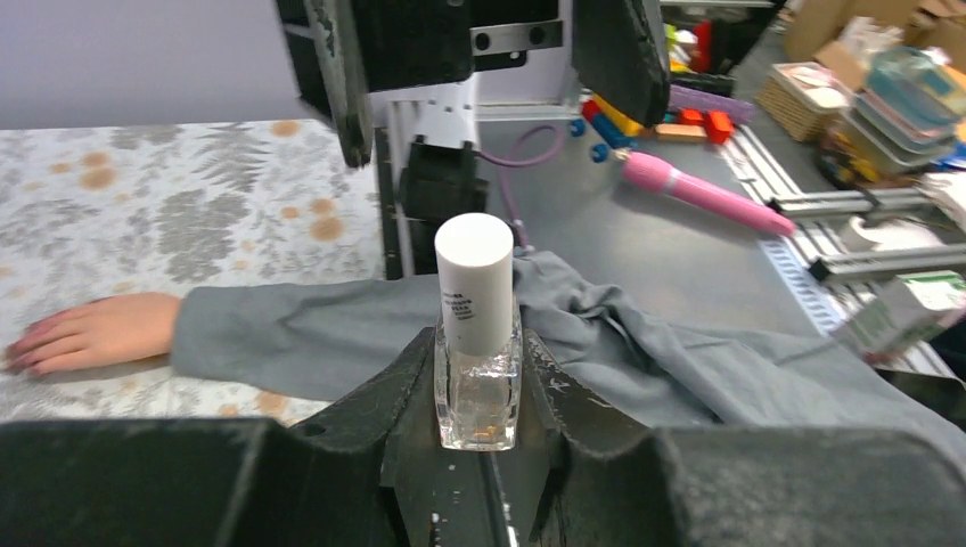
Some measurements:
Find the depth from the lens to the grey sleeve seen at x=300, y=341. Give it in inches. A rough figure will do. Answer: 18 inches
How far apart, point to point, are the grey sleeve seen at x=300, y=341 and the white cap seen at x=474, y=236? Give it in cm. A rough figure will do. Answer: 41 centimetres
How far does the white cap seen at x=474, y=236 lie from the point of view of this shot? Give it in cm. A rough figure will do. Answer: 9 centimetres
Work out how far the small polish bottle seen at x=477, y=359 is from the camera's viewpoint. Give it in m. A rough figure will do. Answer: 0.11 metres
